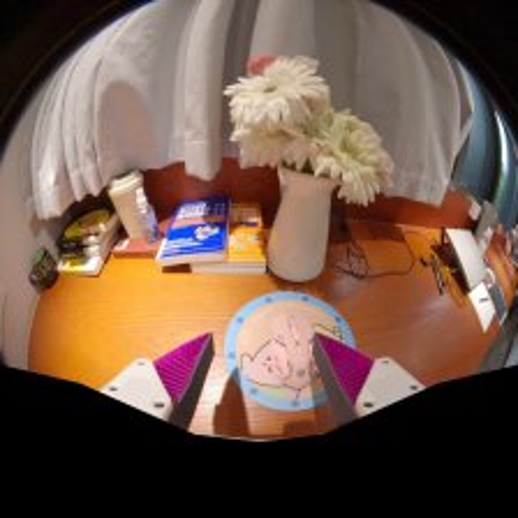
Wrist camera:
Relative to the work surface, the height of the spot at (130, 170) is 7.4in.
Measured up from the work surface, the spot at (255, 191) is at 2.9in.
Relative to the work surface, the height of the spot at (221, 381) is 0.0in.
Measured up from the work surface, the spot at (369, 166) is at 10.1in.
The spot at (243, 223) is 1.6in above the work surface.
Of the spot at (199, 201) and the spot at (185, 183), the spot at (185, 183) is higher.
